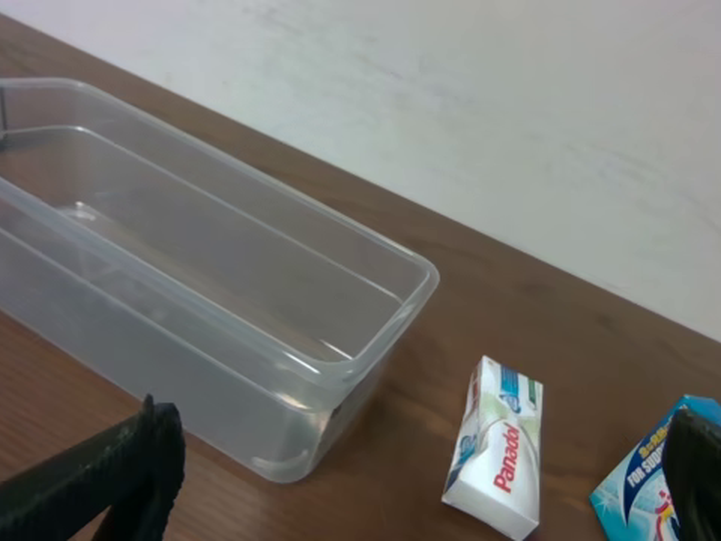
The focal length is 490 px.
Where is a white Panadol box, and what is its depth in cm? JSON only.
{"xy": [497, 448], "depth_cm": 28.7}
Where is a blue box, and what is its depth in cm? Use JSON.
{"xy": [652, 484], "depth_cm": 28.0}
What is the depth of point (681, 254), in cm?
57.2
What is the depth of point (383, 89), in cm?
59.8
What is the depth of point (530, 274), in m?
0.577
